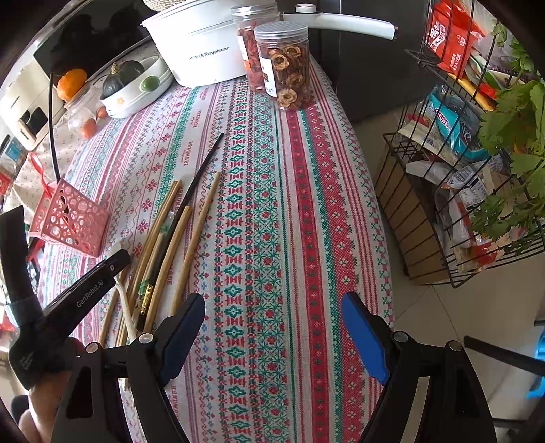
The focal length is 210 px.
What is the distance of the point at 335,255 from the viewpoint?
6.61 inches

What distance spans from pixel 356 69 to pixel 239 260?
0.544 m

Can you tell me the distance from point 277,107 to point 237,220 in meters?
0.172

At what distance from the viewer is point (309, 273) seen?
169 millimetres

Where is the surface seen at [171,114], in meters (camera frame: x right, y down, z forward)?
(-0.169, -0.207, 0.272)

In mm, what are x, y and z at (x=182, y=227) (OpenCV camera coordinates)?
(-92, -13, 196)

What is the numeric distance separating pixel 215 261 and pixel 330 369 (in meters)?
0.135

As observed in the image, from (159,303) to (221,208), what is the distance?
114 mm

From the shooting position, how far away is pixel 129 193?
0.231 m

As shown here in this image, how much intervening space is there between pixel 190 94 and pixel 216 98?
7.1 centimetres

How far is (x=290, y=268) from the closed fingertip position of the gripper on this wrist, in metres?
0.048

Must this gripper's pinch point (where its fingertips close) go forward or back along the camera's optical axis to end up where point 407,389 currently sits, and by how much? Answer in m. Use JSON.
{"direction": "back", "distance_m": 0.086}

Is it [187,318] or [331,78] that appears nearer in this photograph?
[187,318]

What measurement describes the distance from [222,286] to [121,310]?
0.427ft

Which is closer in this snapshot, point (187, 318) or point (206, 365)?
point (187, 318)

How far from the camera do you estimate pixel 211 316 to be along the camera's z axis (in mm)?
168

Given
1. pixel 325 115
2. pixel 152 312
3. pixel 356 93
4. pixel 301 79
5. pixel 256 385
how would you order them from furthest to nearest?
1. pixel 356 93
2. pixel 325 115
3. pixel 301 79
4. pixel 152 312
5. pixel 256 385

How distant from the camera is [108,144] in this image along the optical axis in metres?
0.281

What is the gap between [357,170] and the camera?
0.197 meters

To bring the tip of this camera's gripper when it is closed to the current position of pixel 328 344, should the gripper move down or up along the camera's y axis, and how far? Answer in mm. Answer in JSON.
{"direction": "down", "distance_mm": 45}

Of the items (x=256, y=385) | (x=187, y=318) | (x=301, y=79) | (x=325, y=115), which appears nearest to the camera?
(x=187, y=318)

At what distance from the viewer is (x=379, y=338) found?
0.232ft

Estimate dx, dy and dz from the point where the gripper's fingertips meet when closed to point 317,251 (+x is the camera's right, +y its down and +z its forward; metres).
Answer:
(0.035, -0.027, 0.044)

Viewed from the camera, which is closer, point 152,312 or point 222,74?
point 152,312

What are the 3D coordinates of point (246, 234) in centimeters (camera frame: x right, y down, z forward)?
(-2.5, -0.5, 18.9)

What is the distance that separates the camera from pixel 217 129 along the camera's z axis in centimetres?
24.2

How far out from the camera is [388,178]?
0.373 m
